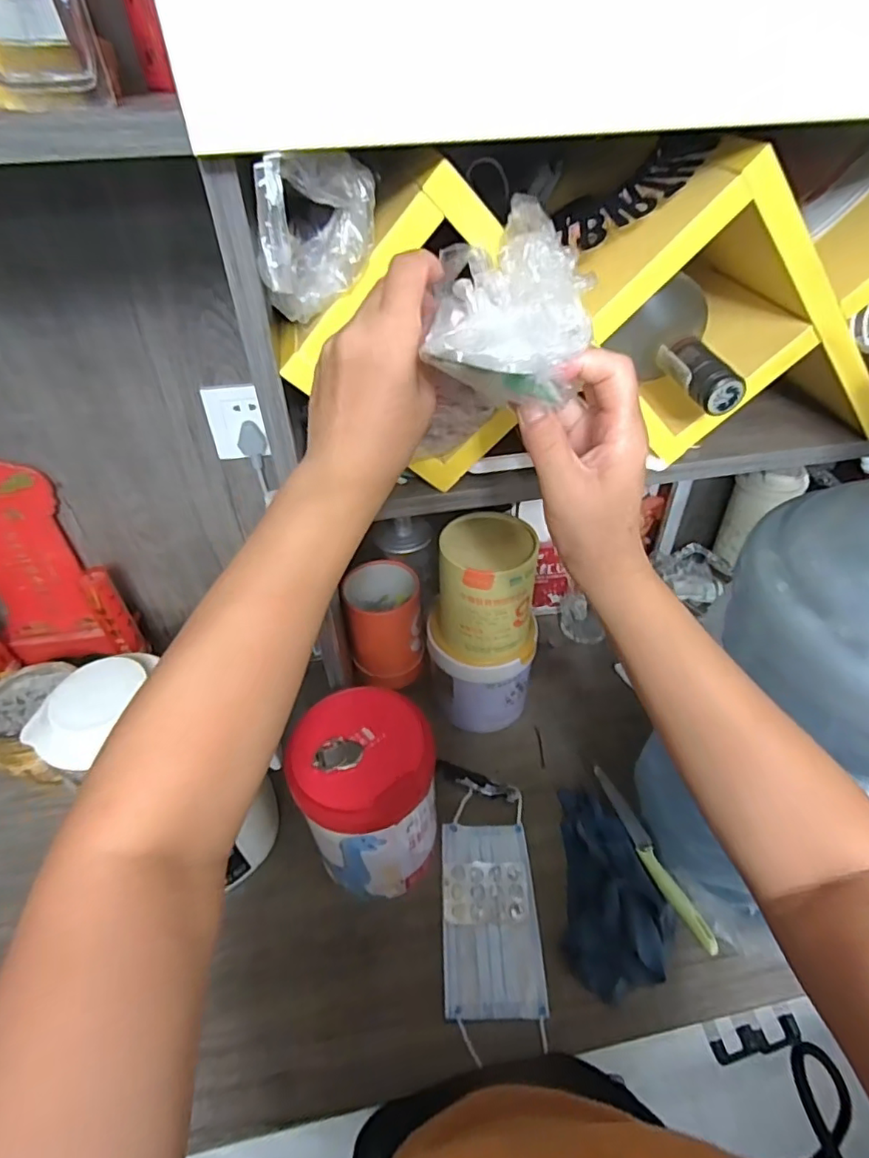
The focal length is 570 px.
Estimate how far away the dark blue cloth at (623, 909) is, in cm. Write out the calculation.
Edges: (605, 797), (608, 1004)
Real size: about 20.5 cm
Size in the image = sqrt((608 - 605)^2 + (1004 - 797)^2) = 207 px
Distance = focal length * real size / size in the image = 570 * 20.5 / 207 = 56.4 cm
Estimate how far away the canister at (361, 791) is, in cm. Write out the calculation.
Edges: (366, 686), (366, 897)
Real size: about 20.5 cm
Size in the image = 897 - 686 = 211 px
Distance = focal length * real size / size in the image = 570 * 20.5 / 211 = 55.4 cm
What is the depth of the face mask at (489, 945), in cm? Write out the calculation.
Edges: (515, 790), (546, 1052)
Real size: about 26.4 cm
Size in the image = sqrt((546 - 515)^2 + (1052 - 790)^2) = 264 px
Distance = focal length * real size / size in the image = 570 * 26.4 / 264 = 57.0 cm
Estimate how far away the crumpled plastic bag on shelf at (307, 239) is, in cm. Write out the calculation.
Edges: (306, 152), (306, 325)
Real size: about 9.0 cm
Size in the image = 325 - 152 = 173 px
Distance = focal length * real size / size in the image = 570 * 9.0 / 173 = 29.7 cm
